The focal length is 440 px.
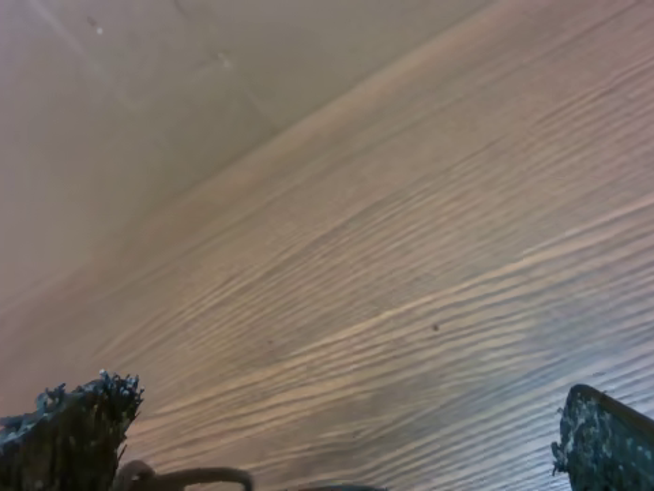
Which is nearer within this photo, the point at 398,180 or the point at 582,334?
the point at 582,334

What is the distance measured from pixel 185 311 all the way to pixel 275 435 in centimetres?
20.1

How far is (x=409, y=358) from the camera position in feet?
0.860

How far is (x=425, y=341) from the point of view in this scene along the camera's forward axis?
26.3cm

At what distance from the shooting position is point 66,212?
69.7 cm

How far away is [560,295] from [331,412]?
0.149m

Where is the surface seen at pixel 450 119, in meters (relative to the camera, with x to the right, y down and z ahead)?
(0.114, -0.116, 0.401)

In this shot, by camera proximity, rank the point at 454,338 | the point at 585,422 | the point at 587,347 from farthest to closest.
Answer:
the point at 454,338, the point at 587,347, the point at 585,422

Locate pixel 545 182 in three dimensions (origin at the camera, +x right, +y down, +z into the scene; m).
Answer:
(0.147, -0.043, 0.288)

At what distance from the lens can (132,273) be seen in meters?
0.583

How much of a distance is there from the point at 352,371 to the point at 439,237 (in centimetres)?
11.1

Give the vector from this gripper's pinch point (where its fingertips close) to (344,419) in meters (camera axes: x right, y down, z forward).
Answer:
(0.006, 0.068, 0.166)

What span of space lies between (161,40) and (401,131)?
0.323m

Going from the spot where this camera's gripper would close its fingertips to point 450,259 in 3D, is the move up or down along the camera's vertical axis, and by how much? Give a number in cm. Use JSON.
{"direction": "up", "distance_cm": 2.5}

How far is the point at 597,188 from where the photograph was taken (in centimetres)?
26.2

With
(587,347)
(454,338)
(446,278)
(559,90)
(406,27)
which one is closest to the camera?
(587,347)

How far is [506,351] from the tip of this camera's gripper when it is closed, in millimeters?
165

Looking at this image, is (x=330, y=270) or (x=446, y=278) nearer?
(x=446, y=278)

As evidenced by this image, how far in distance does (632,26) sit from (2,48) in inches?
26.42

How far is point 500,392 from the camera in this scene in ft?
0.716

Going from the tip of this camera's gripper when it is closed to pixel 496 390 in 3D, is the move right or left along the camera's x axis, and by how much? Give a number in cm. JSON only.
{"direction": "right", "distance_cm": 8.2}

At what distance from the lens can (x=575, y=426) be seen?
0.087 meters

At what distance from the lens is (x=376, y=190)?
0.393 meters

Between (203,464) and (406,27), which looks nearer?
(203,464)

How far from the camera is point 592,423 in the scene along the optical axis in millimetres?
82

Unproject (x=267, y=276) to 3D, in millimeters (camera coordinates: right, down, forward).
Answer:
(-53, 28, 403)

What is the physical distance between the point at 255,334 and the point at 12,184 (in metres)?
0.529
